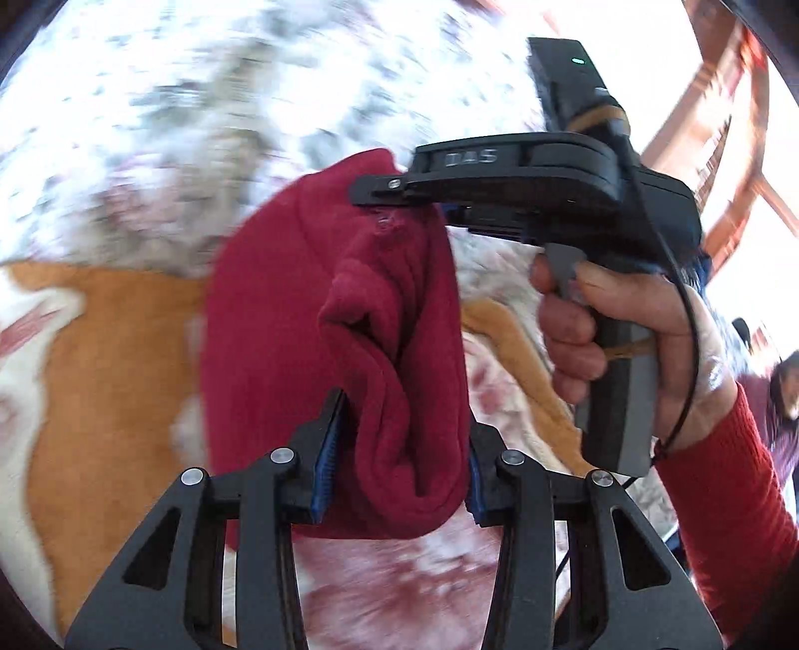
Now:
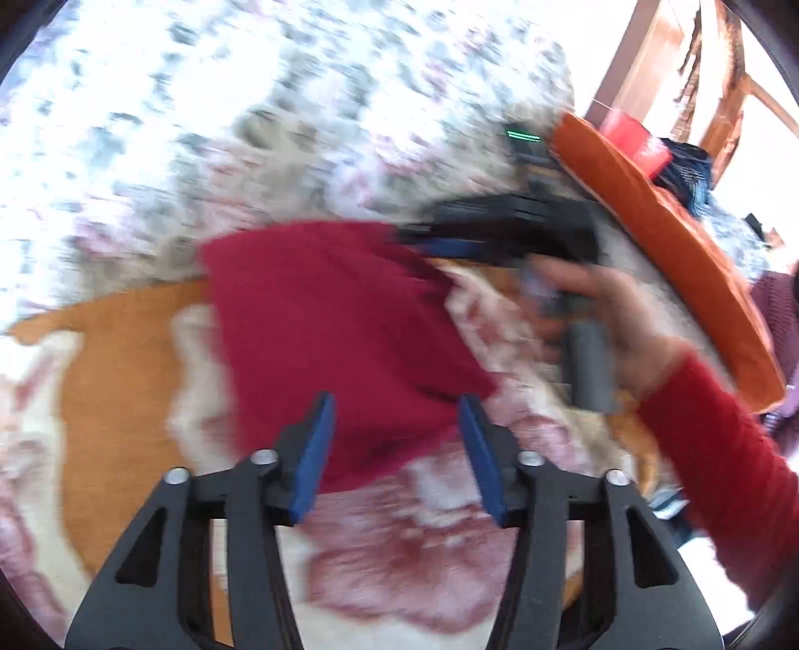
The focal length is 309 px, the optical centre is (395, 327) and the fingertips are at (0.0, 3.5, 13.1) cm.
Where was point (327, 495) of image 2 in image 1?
[330, 540]
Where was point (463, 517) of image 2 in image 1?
[454, 567]
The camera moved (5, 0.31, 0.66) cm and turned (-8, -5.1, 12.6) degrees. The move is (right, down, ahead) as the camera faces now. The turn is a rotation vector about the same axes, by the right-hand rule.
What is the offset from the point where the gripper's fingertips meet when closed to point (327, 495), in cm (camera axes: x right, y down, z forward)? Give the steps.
In image 1: (330, 540)
Lens distortion: too large to triangulate
Estimated depth ≈ 18.3 cm
Right of the camera ≈ -4.6 cm
Down from the camera ≈ 11.4 cm
Offset = (right, down, depth) - fingertips = (-4.6, 11.4, 18.3) - (0.0, 3.5, 13.1) = (-4.6, 7.9, 5.2) cm
Would closing now pinch that exact spot? no
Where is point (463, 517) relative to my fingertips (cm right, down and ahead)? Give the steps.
In image 1: (454, 567)
Lens distortion: too large to triangulate
Estimated depth ≈ 19.9 cm
Right of the camera ≈ 5.1 cm
Down from the camera ≈ 14.4 cm
Offset = (right, down, depth) - fingertips = (5.1, 14.4, 19.9) - (0.0, 3.5, 13.1) = (5.1, 10.9, 6.8) cm
Would closing now pinch that exact spot? no
